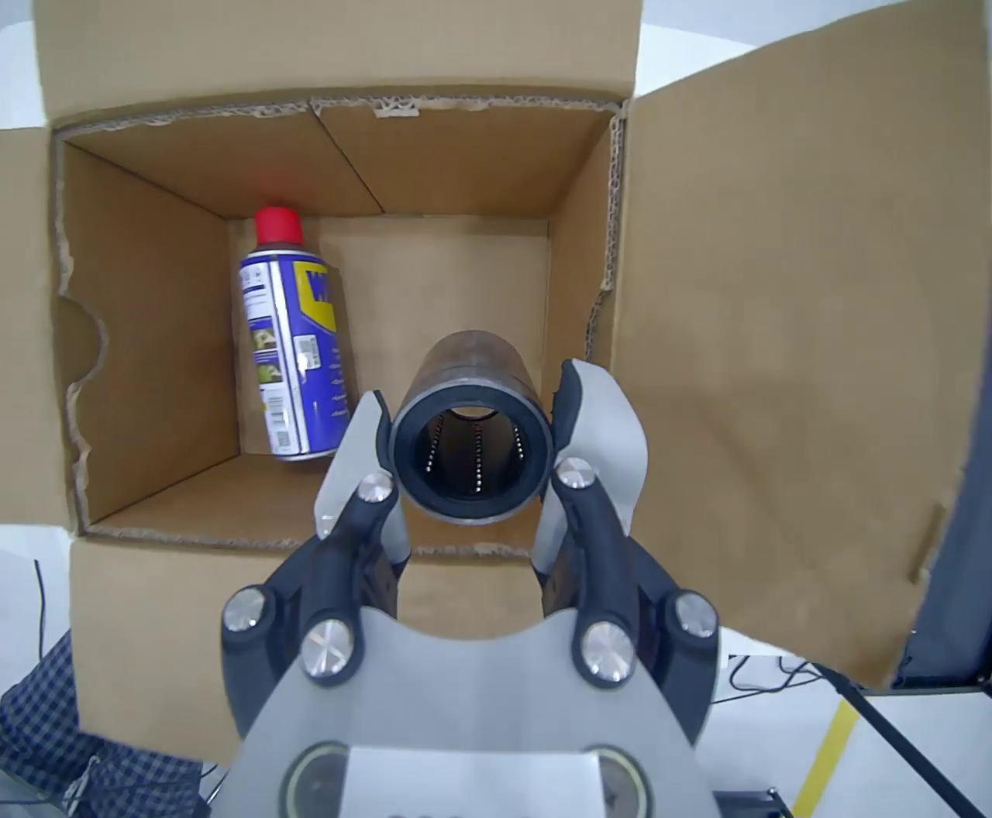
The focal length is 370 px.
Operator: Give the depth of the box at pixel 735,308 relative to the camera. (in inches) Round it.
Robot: 5 in.
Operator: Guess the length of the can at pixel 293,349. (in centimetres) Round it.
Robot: 20 cm.
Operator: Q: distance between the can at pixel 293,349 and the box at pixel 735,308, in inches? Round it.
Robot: 11 in.
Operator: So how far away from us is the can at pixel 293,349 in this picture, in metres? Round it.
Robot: 0.27 m.
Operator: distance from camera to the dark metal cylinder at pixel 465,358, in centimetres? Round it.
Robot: 12 cm.
